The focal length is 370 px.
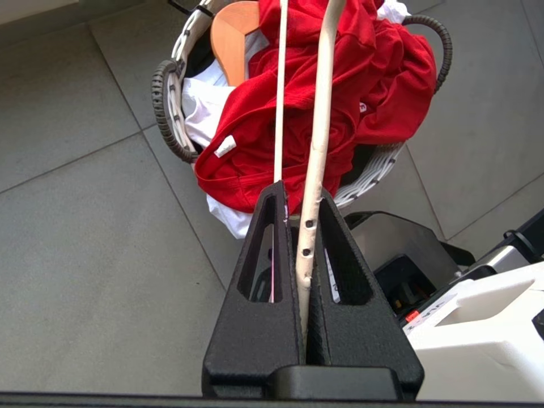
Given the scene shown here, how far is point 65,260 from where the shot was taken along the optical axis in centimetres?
72.7

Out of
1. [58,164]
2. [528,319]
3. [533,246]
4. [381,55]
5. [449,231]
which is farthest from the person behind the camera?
[449,231]

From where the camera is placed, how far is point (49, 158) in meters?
0.717

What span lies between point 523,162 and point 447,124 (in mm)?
320

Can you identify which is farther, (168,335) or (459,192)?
(459,192)

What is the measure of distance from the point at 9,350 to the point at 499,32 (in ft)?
4.846

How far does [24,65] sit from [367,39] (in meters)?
0.643

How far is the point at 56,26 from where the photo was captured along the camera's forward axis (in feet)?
2.313

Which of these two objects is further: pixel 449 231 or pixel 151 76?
pixel 449 231

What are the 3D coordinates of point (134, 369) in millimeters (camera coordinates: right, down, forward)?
(-295, 353, 776)

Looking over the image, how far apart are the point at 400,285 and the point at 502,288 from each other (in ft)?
0.983

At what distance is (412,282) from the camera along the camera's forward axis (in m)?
0.714

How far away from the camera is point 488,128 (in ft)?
3.621

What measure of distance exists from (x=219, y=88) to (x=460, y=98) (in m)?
0.838

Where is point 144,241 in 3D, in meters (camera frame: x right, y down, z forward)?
(-0.270, 0.080, 0.780)

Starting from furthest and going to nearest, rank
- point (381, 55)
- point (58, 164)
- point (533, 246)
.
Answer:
1. point (58, 164)
2. point (533, 246)
3. point (381, 55)

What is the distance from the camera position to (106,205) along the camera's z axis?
754mm

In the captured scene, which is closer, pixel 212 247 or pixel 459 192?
pixel 212 247

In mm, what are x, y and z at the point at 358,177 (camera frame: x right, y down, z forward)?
(138, -43, 596)

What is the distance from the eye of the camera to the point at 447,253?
77.0 centimetres

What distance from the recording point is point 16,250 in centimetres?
69.7

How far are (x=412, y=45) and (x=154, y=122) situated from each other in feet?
1.704

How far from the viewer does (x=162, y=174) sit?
79.2cm
